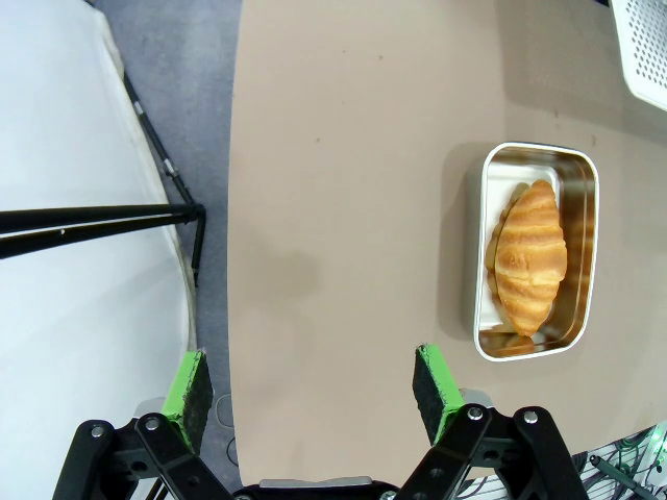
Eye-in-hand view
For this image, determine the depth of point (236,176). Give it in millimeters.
It's 322 millimetres away.

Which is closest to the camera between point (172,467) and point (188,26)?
That would be point (172,467).

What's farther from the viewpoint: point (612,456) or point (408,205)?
It's point (612,456).

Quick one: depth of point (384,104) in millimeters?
Maybe 315 millimetres.

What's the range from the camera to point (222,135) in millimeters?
Point (222,135) sits about 1101 millimetres away.

